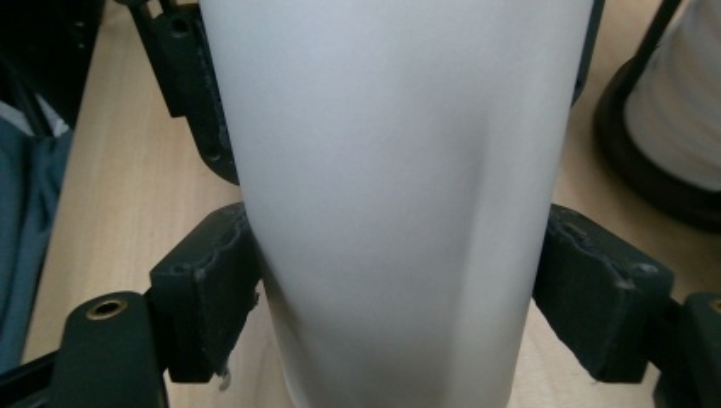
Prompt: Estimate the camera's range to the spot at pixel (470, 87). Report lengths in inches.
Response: about 2.0 in

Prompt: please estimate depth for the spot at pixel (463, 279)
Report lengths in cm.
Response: about 6.7 cm

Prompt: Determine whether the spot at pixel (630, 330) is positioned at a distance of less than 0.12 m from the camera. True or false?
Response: true

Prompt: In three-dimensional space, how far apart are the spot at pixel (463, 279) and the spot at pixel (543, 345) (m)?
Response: about 0.109 m

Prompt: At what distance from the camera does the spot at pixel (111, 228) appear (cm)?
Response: about 20.6 cm

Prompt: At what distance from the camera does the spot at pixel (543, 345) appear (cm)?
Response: about 15.0 cm

